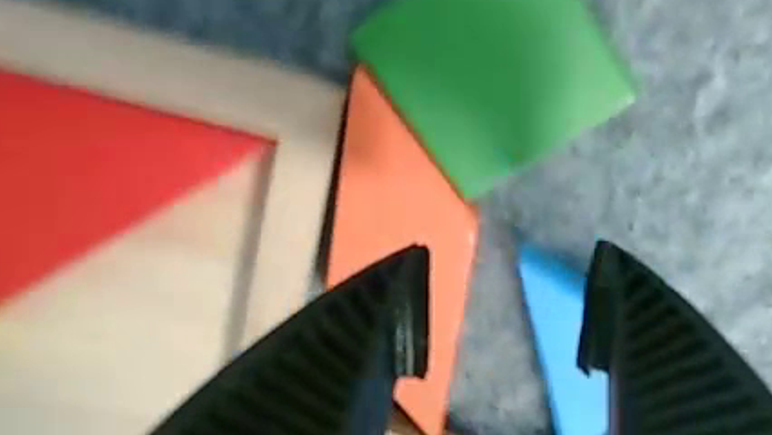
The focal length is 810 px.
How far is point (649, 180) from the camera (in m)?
0.15
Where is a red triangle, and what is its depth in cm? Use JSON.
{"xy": [15, 173], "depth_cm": 14.1}
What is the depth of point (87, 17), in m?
0.14
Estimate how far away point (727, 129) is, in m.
0.15
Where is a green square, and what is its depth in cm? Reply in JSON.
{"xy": [493, 58], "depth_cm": 13.3}
